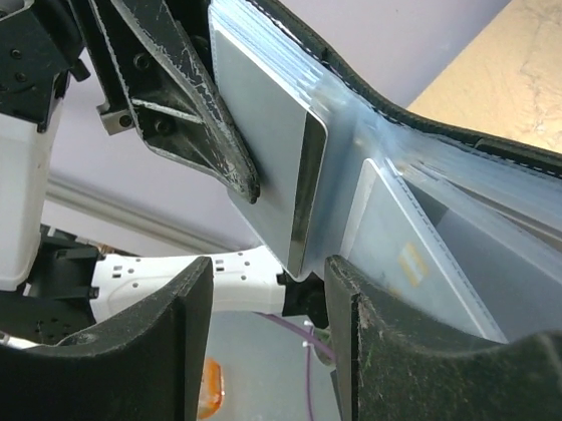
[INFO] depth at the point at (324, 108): 97 mm
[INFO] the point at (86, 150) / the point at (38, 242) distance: 312 mm
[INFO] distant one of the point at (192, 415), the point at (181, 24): the point at (181, 24)
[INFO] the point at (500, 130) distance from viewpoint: 458 mm
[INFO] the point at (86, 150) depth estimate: 626 mm
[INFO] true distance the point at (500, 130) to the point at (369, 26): 231 mm
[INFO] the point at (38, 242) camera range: 355 mm
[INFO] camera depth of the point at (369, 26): 556 mm
